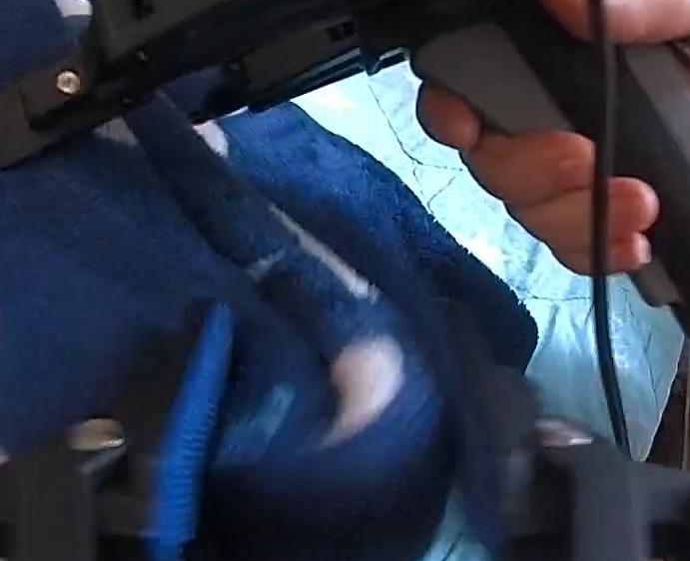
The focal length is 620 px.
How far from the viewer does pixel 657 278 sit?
0.435 feet

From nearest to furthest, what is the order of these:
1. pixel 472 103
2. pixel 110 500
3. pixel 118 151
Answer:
1. pixel 110 500
2. pixel 472 103
3. pixel 118 151

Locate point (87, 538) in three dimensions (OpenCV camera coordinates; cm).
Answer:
(-3.0, 3.3, 6.6)

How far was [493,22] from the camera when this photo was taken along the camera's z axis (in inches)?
4.77

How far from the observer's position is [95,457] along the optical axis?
80 mm

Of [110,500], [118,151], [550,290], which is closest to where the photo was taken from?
[110,500]

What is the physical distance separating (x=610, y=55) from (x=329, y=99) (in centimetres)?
27.9

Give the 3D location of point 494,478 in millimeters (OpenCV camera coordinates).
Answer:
(21, 28, 83)

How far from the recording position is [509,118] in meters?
0.13

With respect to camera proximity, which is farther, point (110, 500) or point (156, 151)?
point (156, 151)

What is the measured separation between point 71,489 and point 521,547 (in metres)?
0.06

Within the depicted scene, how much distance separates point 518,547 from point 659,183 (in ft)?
0.29

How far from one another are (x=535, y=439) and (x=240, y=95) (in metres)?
0.13

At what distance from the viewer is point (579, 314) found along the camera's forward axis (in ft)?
1.04

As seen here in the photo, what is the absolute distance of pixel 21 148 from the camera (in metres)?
0.13

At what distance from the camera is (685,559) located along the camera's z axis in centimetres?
7.4

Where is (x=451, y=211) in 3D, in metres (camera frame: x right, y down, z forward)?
(0.060, -0.038, 0.341)

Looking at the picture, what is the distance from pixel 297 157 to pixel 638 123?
136mm

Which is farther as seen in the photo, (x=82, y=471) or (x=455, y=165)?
(x=455, y=165)

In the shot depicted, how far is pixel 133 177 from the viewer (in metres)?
0.15

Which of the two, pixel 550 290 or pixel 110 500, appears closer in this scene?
pixel 110 500

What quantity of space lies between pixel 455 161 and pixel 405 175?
1.54 inches

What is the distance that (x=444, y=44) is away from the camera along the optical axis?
12.5 cm
